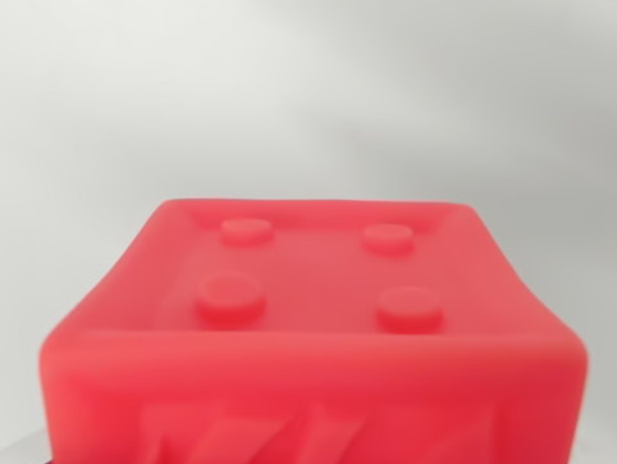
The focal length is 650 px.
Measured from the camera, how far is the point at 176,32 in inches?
8.40

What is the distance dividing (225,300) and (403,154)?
159 mm

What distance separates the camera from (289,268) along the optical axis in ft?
0.281

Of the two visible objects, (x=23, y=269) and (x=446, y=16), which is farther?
(x=23, y=269)

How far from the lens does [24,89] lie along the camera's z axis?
0.723ft

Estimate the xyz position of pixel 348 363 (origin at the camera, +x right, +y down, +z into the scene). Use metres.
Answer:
(0.004, 0.014, 0.067)

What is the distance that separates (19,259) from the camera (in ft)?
0.782

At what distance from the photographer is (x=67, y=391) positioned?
6.8 centimetres

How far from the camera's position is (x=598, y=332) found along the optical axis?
0.240 metres

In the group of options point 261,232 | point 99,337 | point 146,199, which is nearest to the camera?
point 99,337

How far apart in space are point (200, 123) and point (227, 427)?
165mm

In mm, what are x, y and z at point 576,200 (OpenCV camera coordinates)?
(94, -11, 225)

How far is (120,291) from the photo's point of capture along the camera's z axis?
0.254 ft

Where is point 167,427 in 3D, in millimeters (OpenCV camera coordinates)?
(-15, 21, 70)

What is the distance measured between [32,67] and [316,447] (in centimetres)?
19.1

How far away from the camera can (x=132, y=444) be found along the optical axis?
0.071 meters

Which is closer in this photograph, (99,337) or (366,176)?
(99,337)

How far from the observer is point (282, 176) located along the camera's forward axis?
0.742 ft

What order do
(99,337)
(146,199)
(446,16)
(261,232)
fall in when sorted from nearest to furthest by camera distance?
(99,337)
(261,232)
(446,16)
(146,199)

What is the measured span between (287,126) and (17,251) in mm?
108

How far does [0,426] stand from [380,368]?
239 millimetres

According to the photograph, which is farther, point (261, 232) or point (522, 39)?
point (522, 39)
